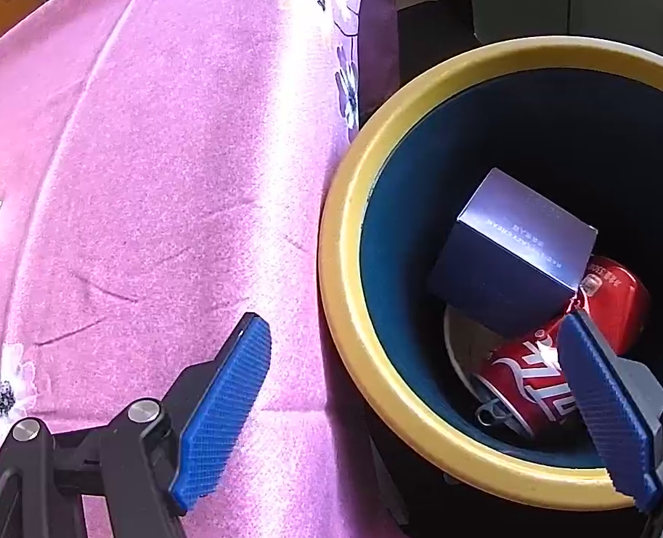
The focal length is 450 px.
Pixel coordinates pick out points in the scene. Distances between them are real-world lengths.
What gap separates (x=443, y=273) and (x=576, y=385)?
0.180 m

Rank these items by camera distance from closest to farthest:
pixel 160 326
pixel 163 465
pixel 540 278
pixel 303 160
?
pixel 163 465
pixel 160 326
pixel 303 160
pixel 540 278

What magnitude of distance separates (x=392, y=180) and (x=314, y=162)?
0.051 meters

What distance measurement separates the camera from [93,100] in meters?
0.241

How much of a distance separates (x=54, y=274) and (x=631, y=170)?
1.051ft

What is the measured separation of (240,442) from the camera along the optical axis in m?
0.121

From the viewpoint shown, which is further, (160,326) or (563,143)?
(563,143)

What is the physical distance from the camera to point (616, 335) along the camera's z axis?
216 mm

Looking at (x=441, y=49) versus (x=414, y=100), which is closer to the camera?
(x=414, y=100)

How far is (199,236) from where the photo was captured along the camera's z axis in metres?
0.158

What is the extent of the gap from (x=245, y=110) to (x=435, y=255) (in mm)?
163

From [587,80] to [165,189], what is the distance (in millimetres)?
226

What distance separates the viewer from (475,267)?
0.825 feet

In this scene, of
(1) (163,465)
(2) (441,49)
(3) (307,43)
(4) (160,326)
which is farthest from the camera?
(2) (441,49)

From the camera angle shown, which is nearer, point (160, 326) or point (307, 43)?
point (160, 326)

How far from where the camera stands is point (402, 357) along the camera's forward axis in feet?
0.634

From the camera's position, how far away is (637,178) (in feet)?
0.735

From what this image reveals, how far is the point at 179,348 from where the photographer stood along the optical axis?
141 millimetres

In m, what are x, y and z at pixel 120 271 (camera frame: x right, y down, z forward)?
(-0.085, 0.004, 0.166)

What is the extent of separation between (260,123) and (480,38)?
108.1cm

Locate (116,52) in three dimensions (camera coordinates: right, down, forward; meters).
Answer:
(-0.158, -0.142, 0.263)

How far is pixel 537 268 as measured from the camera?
222mm

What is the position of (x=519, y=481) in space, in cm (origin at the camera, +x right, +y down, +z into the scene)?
(5.9, 7.4, 12.9)
